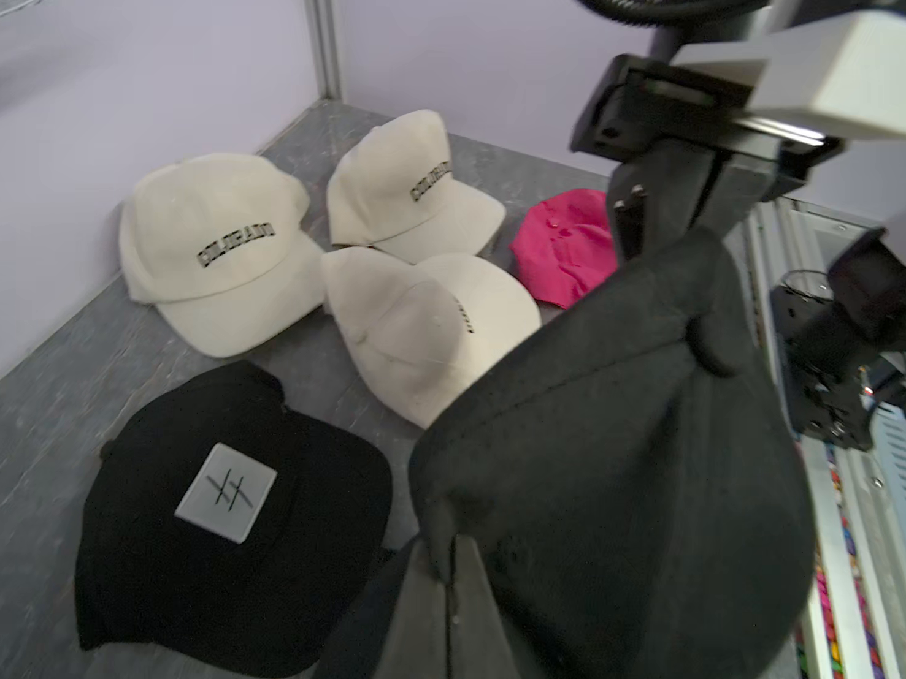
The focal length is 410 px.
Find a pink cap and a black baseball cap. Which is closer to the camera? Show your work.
Pink cap: pixel (560, 246), depth ≈ 50.7 cm
Black baseball cap: pixel (246, 606), depth ≈ 28.3 cm
Depths: 28.3 < 50.7
Answer: black baseball cap
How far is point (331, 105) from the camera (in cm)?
73.4
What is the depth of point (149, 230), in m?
0.416
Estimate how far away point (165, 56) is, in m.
0.487
